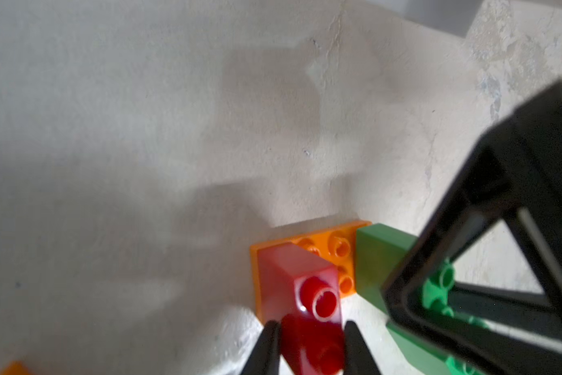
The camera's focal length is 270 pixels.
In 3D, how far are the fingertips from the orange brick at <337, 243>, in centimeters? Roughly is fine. 4 centimetres.
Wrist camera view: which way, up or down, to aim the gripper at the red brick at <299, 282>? Up.
